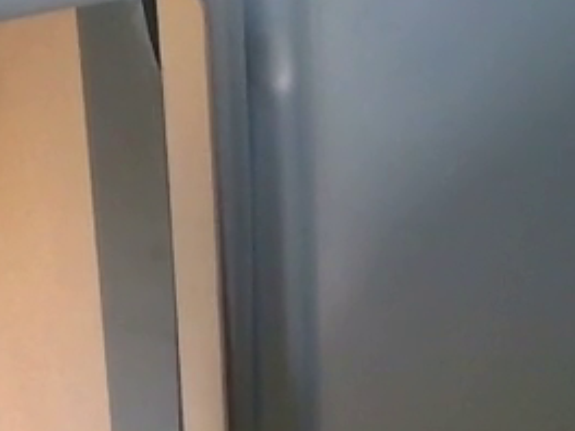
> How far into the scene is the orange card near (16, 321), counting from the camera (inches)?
4.2 in
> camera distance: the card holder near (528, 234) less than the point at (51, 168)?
yes
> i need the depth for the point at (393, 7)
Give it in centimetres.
8.0 cm
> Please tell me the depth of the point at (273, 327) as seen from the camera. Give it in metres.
0.087 m
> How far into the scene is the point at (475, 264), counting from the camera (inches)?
3.1 in
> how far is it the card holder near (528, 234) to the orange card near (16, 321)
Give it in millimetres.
64 mm
